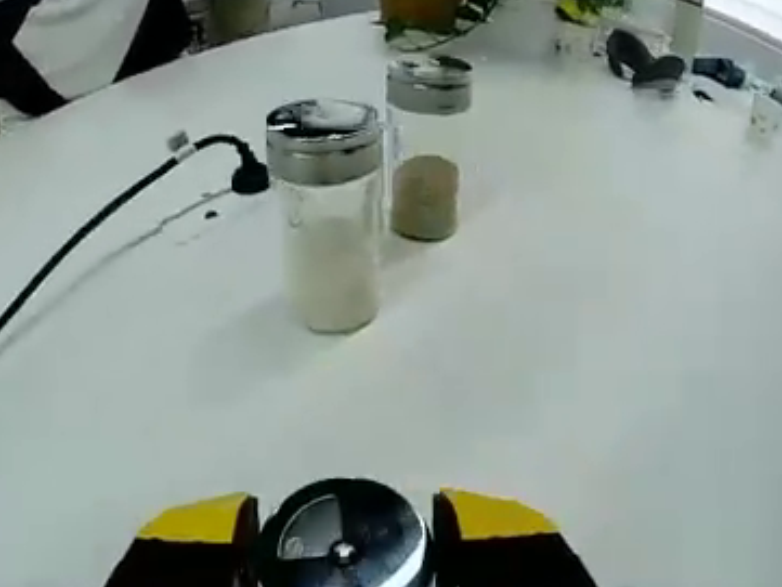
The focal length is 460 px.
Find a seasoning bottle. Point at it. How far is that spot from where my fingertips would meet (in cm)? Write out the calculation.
Where the fingertips would meet: at (341, 473), depth ≈ 12.4 cm
Seasoning bottle: at (323, 139), depth ≈ 18.1 cm
Forward = object depth - fingertip depth = 18.1 - 12.4 = 5.7 cm
Right of the fingertips ≈ -0.9 cm
Down from the fingertips ≈ -11.6 cm
Total distance = √(forward² + right² + down²) = √(5.7² + (-0.9)² + (-11.6)²) = 13.0 cm
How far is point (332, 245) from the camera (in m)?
0.219
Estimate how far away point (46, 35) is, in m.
0.678
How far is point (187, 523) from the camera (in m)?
0.087
